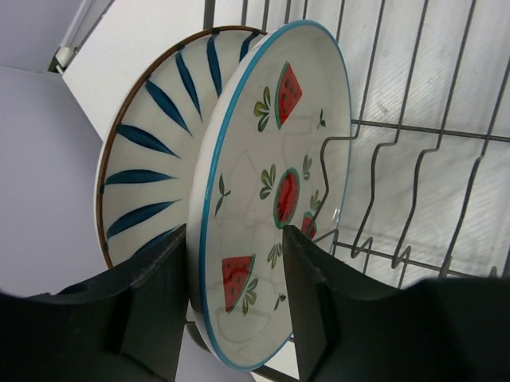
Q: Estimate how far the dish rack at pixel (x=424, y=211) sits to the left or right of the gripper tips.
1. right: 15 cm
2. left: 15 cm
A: 1
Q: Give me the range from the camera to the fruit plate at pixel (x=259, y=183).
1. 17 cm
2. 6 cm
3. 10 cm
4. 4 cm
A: 1
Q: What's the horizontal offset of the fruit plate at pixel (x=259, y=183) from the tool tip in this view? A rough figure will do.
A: Right: 1 cm
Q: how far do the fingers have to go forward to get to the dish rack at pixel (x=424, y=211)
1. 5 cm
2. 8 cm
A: 2
